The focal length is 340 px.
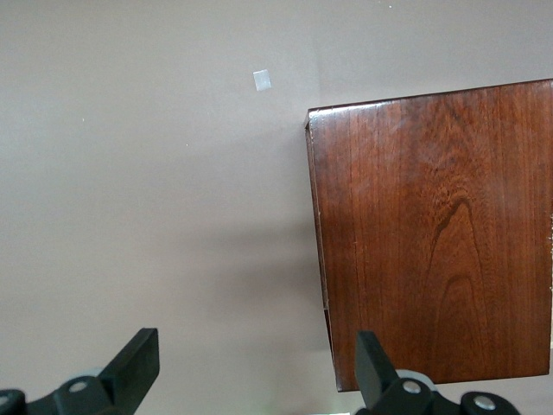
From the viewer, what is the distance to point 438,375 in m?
0.41

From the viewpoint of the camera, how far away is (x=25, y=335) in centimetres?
65.3

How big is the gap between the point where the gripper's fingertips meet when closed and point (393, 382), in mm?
73

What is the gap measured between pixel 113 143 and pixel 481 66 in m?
0.62

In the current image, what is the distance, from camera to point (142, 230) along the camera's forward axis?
0.60m

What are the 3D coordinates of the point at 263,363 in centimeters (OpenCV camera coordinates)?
(-3.1, 29.4, 64.4)

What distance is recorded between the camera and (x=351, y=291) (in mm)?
387

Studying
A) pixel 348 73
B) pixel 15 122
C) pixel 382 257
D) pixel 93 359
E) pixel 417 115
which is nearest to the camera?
pixel 417 115

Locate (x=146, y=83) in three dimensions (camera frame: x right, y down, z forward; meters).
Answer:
(-0.221, -0.213, 0.554)

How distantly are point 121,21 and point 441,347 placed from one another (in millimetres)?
666

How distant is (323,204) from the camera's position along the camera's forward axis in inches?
14.51

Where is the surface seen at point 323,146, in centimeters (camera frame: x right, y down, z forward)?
(4.7, -6.9, 35.7)

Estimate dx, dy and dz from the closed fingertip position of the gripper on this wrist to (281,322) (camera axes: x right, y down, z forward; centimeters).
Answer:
(1.4, 14.5, 46.2)

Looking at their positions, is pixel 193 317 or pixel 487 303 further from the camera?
pixel 193 317

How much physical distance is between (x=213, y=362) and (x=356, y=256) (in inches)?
16.60

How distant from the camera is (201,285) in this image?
0.62m

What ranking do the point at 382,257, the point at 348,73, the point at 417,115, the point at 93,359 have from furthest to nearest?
1. the point at 93,359
2. the point at 348,73
3. the point at 382,257
4. the point at 417,115

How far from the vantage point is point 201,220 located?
1.954ft

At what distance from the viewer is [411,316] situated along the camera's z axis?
390 mm

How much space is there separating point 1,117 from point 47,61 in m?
0.13

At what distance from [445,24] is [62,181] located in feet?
2.27

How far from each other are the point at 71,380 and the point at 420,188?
13.52 inches

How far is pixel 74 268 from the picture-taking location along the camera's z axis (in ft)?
2.04

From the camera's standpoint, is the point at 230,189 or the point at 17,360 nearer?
the point at 230,189

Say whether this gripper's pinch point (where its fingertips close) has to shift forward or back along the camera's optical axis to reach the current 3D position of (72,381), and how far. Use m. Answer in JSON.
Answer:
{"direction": "back", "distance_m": 0.049}

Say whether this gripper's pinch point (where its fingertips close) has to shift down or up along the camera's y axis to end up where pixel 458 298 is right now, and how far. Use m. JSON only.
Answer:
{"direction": "down", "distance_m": 0.039}

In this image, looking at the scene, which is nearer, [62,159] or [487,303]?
[487,303]
